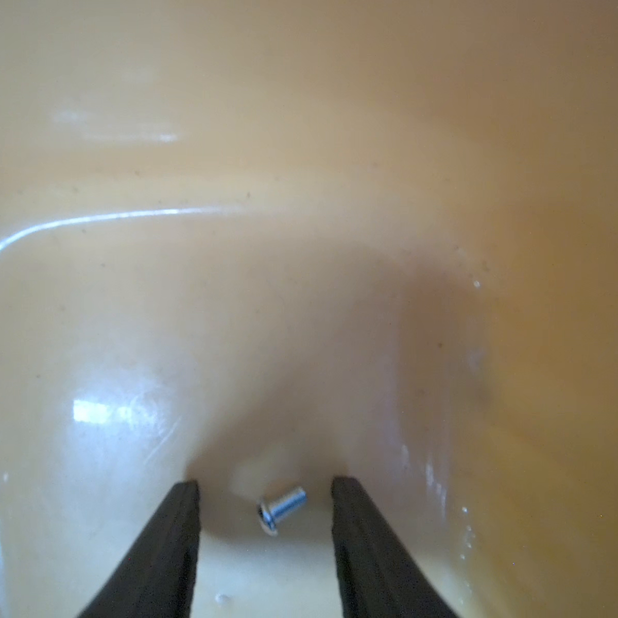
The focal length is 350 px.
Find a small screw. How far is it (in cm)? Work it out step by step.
Pixel: (273, 511)
Edge pixels: (261, 525), (294, 487)
Span in the image = √((294 − 261)² + (525 − 487)²) = 50 px
Physical span ≈ 1.4 cm
Distance = focal length × physical span ÷ span in the image = 350 × 1.4 ÷ 50 = 9.8 cm
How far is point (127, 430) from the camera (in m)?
0.097
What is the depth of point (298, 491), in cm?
10.0
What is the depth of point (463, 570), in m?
0.104
